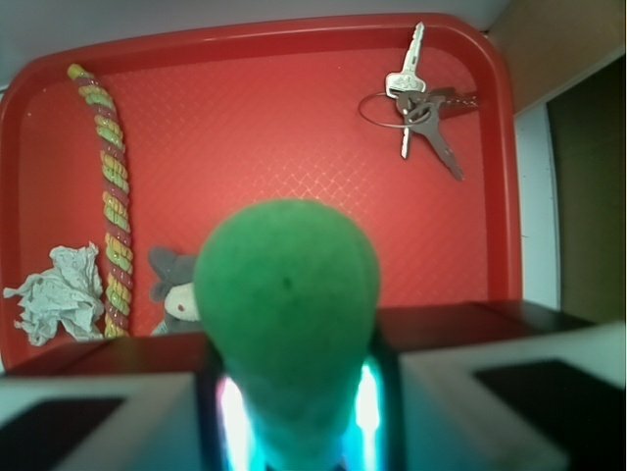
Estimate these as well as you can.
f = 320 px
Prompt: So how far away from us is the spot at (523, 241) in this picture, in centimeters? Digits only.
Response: 23.6

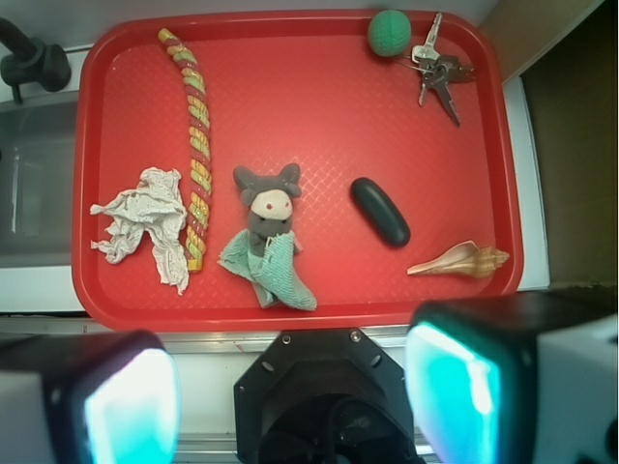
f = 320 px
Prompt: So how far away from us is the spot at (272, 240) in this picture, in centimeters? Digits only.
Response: 26.1

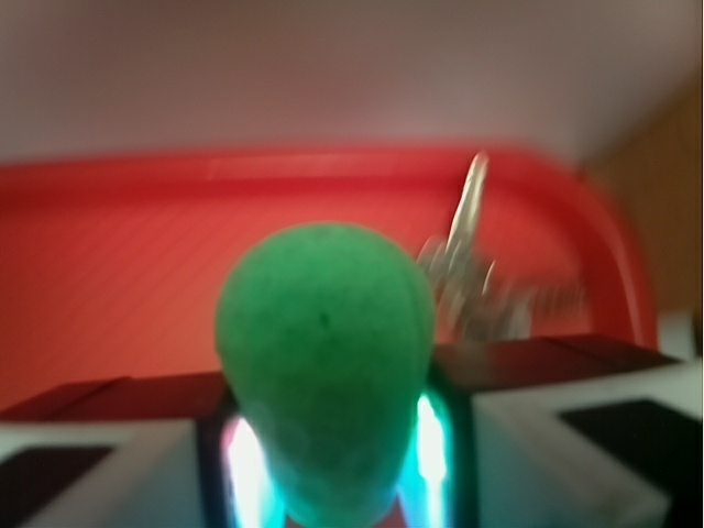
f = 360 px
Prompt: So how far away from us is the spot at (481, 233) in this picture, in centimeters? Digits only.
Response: 14.8

